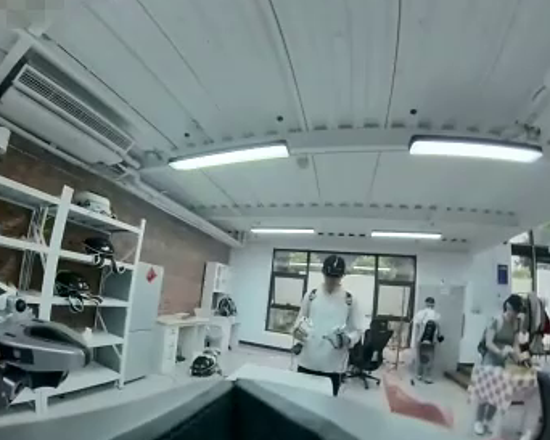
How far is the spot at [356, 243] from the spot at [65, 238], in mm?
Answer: 4955mm
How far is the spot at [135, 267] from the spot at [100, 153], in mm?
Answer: 1232mm
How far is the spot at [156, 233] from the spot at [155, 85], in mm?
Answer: 2380mm
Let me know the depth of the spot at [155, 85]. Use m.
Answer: 1.694m
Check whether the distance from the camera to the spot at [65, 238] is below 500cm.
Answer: Yes
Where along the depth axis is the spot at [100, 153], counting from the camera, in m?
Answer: 2.045m
